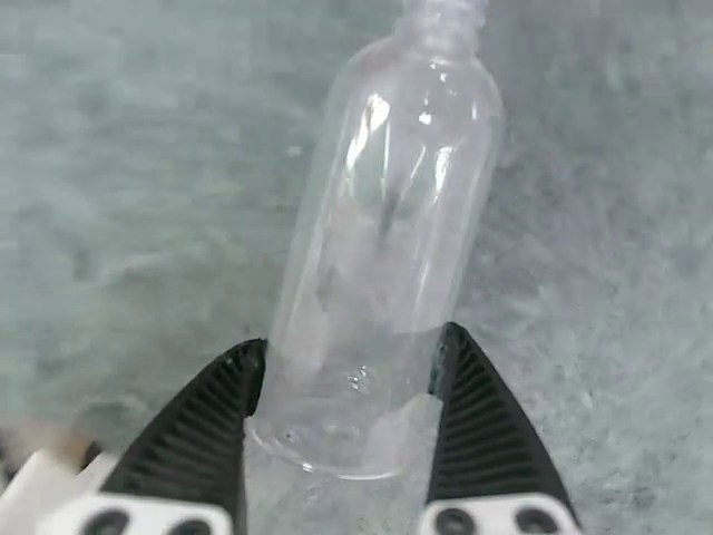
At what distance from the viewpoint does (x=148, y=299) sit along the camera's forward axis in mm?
194

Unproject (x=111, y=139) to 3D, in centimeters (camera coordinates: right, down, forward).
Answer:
(-8.9, -4.5, 17.6)

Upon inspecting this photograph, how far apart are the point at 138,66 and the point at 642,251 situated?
20.6 cm

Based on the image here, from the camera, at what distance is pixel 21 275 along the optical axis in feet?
0.605

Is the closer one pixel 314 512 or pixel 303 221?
pixel 303 221

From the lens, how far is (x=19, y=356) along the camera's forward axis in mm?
193

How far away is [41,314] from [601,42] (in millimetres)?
232

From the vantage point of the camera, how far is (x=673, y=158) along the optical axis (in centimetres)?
20.2

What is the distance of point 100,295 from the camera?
0.191m

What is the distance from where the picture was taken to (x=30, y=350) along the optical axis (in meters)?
0.193

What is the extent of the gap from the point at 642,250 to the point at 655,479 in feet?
0.391

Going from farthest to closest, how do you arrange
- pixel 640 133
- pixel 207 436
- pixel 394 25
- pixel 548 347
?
pixel 548 347
pixel 640 133
pixel 394 25
pixel 207 436

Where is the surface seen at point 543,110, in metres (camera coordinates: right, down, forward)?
(0.066, -0.060, 0.190)

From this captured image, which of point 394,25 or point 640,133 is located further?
point 640,133

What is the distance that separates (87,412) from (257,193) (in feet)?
0.371

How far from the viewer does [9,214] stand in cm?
17.8

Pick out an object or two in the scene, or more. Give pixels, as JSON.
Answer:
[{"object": "bottle", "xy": [384, 246]}]

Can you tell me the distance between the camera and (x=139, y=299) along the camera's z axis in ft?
0.634
